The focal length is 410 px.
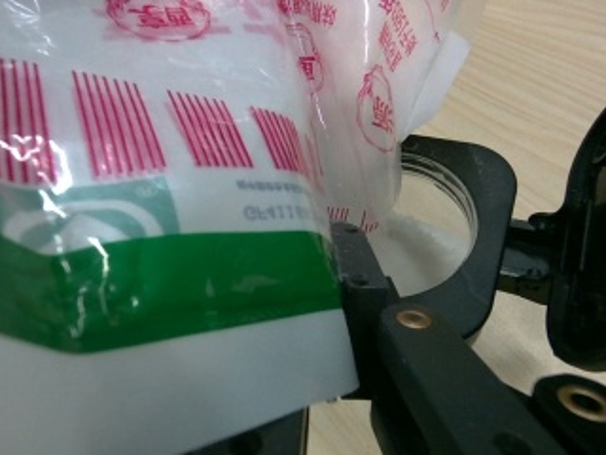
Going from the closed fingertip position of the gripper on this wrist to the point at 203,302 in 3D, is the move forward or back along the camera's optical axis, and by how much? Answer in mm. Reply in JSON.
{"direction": "back", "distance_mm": 55}

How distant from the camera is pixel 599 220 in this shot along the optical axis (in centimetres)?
10.4

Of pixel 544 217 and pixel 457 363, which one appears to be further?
pixel 544 217

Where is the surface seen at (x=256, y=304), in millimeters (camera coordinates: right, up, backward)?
(-7, -12, -62)

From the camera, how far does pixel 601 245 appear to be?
0.100 meters

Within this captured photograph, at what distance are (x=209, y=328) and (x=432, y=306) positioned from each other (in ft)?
0.229

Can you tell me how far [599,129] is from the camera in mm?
114

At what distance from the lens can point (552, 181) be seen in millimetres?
223

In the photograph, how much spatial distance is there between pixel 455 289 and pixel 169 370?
3.39 inches

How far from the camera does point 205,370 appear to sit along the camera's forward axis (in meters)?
0.056

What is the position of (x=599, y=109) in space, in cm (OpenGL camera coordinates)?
(17.0, 6.8, -24.1)

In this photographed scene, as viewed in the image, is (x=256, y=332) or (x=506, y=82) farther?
(x=506, y=82)

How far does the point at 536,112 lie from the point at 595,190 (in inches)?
6.36

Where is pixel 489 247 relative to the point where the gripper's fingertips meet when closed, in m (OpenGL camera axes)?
(0.050, 0.001, -0.009)

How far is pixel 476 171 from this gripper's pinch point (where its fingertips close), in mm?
62

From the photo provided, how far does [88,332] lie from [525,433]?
2.15 inches

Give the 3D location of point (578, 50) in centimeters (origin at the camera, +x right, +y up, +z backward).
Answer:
(17.6, 11.3, -26.8)

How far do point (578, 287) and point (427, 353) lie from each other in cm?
6.1

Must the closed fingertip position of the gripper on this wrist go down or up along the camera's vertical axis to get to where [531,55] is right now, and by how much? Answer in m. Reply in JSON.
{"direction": "up", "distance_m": 0.119}

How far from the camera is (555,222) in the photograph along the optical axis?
0.119 m

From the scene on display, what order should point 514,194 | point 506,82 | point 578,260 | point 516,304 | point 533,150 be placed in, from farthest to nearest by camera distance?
1. point 506,82
2. point 533,150
3. point 516,304
4. point 514,194
5. point 578,260

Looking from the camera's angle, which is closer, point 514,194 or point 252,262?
point 252,262

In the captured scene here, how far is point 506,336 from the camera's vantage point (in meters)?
0.186

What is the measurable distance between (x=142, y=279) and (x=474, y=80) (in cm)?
27.6

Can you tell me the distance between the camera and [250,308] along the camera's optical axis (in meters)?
0.061

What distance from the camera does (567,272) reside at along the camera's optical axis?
108 millimetres

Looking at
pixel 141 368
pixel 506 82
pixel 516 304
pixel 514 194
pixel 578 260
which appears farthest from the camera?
pixel 506 82
